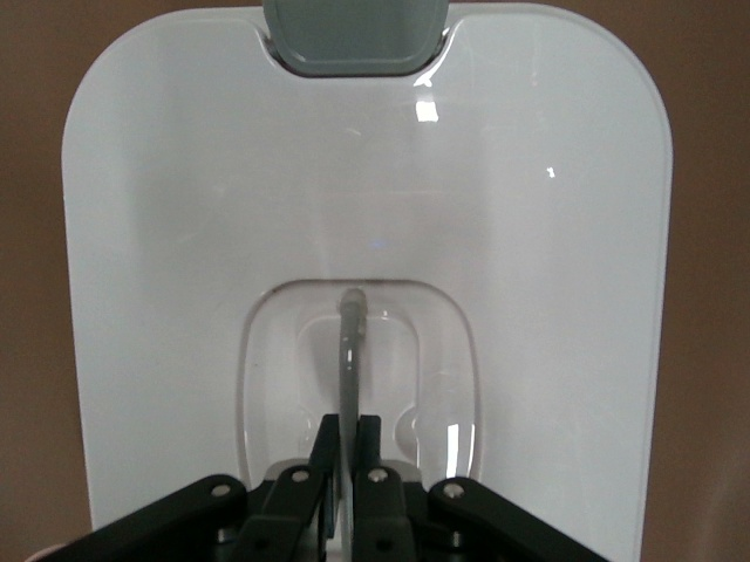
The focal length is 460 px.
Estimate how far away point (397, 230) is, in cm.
16.6
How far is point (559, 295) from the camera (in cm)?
16.6
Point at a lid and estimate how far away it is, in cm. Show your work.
Position in the image: (176, 292)
Edges: (68, 249), (663, 289)
Size in the image = sqrt((663 - 68)**2 + (289 - 249)**2) = 596 px
Actual size ~ 22.4 cm
Depth = focal length * actual size / size in the image = 460 * 22.4 / 596 = 17.3 cm
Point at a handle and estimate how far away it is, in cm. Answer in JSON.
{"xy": [349, 353], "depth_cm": 16.4}
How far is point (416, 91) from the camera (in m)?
0.158
